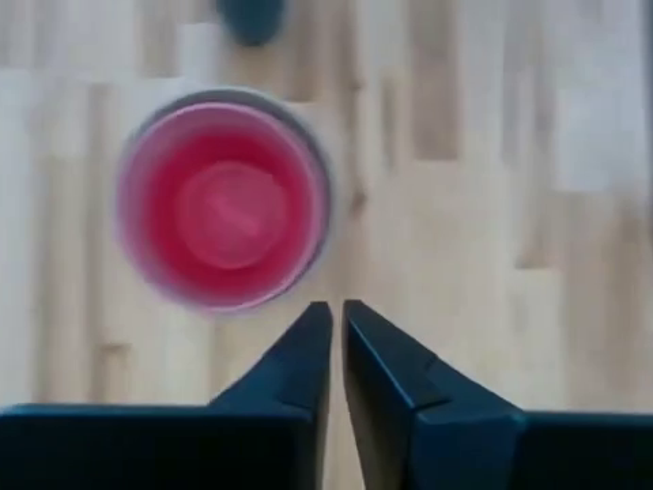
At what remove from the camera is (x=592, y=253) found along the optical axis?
1.413ft

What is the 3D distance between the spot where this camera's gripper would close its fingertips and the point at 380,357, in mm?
37

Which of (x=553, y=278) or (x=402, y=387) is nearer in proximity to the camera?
(x=402, y=387)

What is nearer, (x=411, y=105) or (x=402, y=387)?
(x=402, y=387)

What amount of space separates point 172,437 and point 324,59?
43.3 centimetres

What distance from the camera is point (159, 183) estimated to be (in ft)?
1.105

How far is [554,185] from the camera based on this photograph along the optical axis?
43.2cm

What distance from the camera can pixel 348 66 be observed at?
42.3cm

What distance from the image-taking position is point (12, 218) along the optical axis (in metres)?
0.384

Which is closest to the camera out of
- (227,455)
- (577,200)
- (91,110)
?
(227,455)

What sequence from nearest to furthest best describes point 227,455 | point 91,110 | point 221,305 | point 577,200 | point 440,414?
1. point 227,455
2. point 440,414
3. point 221,305
4. point 91,110
5. point 577,200

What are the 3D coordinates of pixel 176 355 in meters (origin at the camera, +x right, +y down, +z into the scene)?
(-0.138, 0.101, 0.390)

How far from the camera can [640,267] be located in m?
0.434

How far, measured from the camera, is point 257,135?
33.7 cm

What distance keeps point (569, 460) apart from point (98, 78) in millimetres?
468

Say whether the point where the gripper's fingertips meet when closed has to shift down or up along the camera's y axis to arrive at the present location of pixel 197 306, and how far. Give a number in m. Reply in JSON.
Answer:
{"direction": "down", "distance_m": 0.025}

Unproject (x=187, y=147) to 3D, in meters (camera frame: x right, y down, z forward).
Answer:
(-0.110, -0.076, 0.338)

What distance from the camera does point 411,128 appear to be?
424mm

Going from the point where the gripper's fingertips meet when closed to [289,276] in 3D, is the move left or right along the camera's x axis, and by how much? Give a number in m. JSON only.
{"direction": "left", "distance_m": 0.029}

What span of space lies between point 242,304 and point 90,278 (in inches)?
6.73

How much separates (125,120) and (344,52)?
217 mm

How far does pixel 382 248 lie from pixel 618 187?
0.232m

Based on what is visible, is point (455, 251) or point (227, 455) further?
point (455, 251)

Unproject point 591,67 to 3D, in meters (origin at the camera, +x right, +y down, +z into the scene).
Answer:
(0.252, -0.170, 0.444)

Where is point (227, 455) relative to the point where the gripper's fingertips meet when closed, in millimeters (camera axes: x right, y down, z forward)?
(-8, -4, -76)

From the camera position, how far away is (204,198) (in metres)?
0.374

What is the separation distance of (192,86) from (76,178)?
13.9cm
